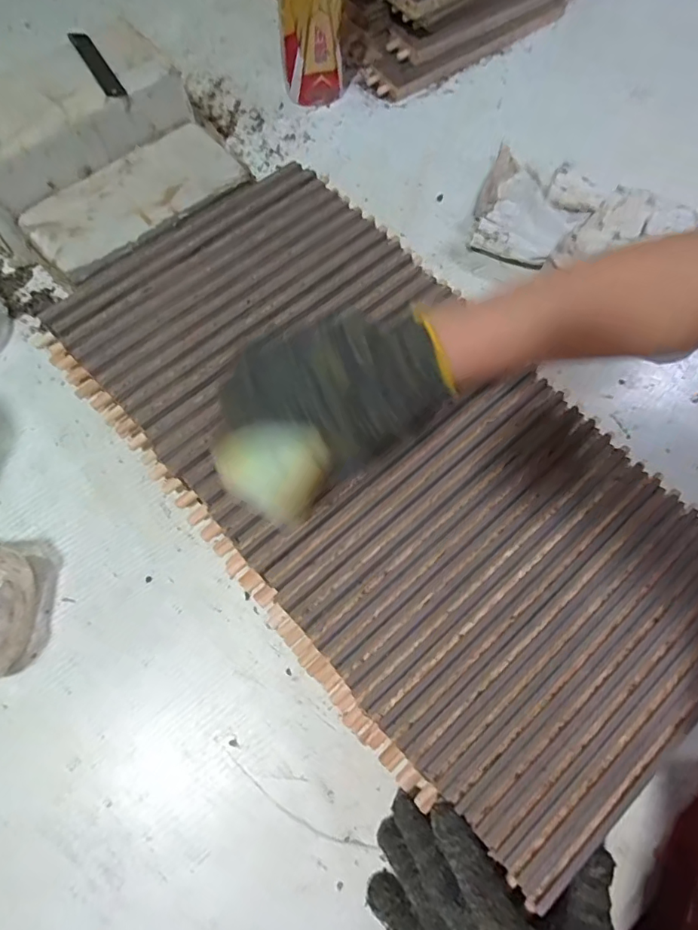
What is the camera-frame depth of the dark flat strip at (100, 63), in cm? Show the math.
Edge pixels: (74, 32), (119, 98)
Real size across the view ≈ 7.3 cm
Size in the image = √((119 - 74)² + (98 - 32)²) = 80 px
Focal length ≈ 500 px
Depth = focal length · real size / size in the image = 500 · 7.3 / 80 = 45.6 cm
